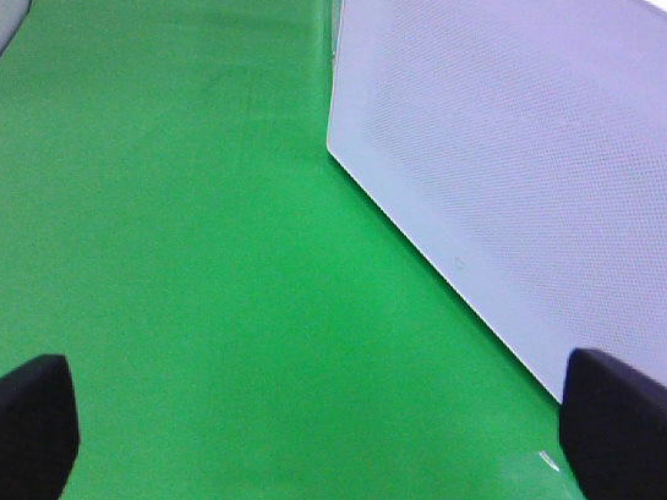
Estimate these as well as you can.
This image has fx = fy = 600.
Input: What's the distance from my viewpoint to the spot at pixel 260,281? Reply in plain English.
Output: That's 451 mm.
Input: Tell which is farther away: the spot at pixel 312,84 or the spot at pixel 291,267. Reply in plain English.
Output: The spot at pixel 312,84, I'd say.
Input: Is the distance from the camera to the spot at pixel 452,82 smaller than the distance from the camera to the spot at pixel 154,95?
Output: yes
Input: How far into the scene is the spot at pixel 465,404, counting from the camera? Reply in plain English.
Output: It's roughly 398 mm from the lens.
Input: How far off is the spot at pixel 614,460 from whoever took this picture? Reply in plain English.
Output: Depth: 105 mm.
